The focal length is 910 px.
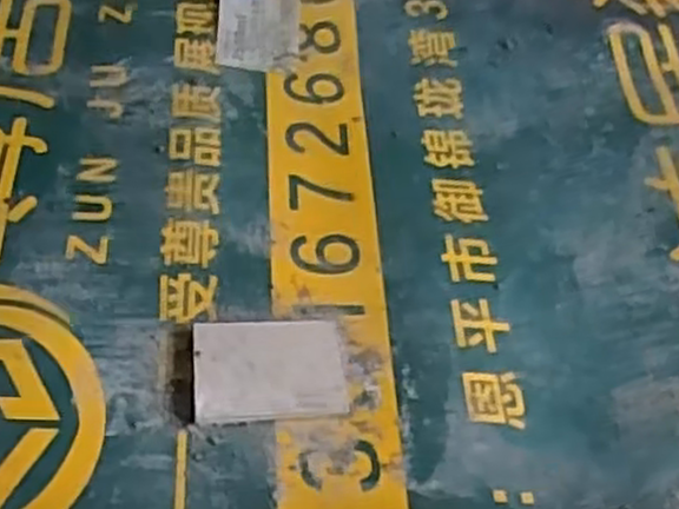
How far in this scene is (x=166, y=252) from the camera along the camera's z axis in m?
0.53

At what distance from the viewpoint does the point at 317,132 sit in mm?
610

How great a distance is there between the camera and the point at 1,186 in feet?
1.78

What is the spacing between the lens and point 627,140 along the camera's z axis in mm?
643

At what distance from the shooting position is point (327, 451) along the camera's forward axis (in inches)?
18.74

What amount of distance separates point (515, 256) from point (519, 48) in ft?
0.60

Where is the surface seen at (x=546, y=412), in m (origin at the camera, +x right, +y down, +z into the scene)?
(0.113, 0.087, 0.510)

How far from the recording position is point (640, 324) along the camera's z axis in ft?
1.81

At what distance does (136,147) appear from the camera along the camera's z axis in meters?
0.57

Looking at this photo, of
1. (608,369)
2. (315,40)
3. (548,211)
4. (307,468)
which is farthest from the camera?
(315,40)

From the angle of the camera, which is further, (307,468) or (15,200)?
(15,200)

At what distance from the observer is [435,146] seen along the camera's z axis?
0.62 meters

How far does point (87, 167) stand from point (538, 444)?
0.31m

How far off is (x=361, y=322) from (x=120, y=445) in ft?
0.50

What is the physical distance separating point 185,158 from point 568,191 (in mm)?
251

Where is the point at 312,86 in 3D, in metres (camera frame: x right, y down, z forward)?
(-0.019, -0.116, 0.634)

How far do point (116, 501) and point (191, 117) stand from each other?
26.1 cm

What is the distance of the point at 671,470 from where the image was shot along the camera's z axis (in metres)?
0.50

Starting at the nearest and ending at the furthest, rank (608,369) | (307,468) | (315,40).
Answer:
(307,468) < (608,369) < (315,40)

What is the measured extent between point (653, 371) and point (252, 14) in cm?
36.2

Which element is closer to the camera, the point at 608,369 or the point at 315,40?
the point at 608,369

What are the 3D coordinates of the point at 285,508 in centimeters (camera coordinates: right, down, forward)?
(-2.7, 12.8, 45.5)

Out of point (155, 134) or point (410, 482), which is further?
point (155, 134)
